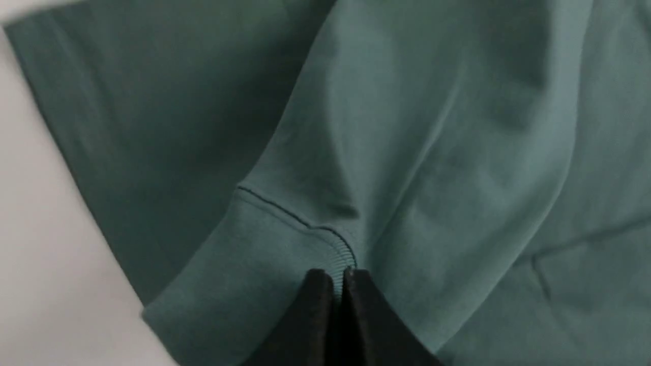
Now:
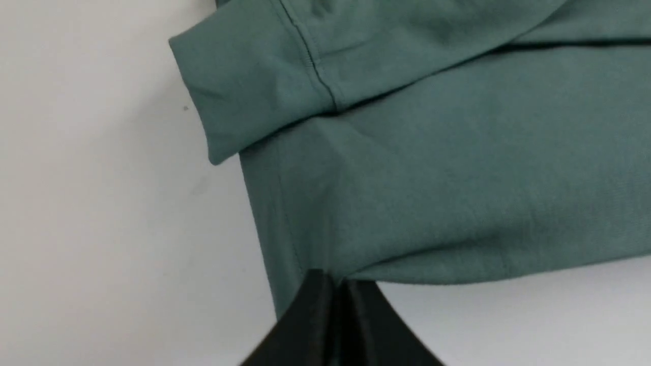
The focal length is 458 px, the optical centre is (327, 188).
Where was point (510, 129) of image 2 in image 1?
out of view
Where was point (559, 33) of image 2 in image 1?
out of view
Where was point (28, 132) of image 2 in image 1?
out of view
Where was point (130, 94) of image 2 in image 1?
out of view
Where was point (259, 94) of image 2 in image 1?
out of view
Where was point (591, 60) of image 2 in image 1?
out of view
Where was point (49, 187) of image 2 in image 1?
out of view
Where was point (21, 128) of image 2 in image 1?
out of view
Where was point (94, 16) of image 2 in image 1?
out of view
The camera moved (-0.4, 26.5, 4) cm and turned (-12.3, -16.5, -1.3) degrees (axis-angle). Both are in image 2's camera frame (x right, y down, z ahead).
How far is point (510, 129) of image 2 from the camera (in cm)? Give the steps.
In image 1: out of view, so can't triangulate
Estimated depth ~ 20.3 cm
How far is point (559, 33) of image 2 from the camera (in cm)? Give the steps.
In image 1: out of view, so can't triangulate
Estimated depth ~ 21.8 cm
